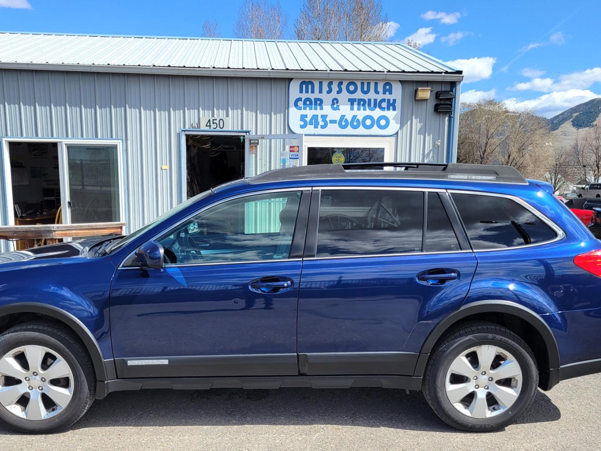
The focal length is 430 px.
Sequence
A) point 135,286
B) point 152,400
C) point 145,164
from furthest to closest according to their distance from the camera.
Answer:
point 145,164
point 152,400
point 135,286

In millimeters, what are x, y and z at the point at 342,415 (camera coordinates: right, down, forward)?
(304, 1379, 3156)

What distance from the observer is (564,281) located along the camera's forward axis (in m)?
2.91

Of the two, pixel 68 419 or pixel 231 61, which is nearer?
pixel 68 419

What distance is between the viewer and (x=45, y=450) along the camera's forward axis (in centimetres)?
259

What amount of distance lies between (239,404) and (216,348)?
0.74 metres

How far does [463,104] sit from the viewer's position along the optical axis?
46655mm

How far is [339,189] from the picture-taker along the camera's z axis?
3.02 metres

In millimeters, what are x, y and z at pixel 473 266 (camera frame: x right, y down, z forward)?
(1117, 264, 2874)

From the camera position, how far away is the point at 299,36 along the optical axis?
2539 centimetres

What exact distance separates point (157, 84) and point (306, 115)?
268 cm

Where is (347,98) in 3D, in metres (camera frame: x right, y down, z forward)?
(0.84, -2.28, 7.83)

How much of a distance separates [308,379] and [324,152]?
567 cm

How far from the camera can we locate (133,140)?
24.6 feet

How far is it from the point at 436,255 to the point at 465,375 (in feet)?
2.70

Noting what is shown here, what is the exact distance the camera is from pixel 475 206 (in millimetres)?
3042

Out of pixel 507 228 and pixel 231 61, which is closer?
pixel 507 228

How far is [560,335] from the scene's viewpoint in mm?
2932

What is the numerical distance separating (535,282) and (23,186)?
32.6 feet

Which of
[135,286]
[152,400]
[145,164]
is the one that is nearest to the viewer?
[135,286]

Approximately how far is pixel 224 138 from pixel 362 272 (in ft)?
20.5

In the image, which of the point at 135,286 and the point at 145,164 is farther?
the point at 145,164

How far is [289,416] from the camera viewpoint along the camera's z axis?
3.11 metres
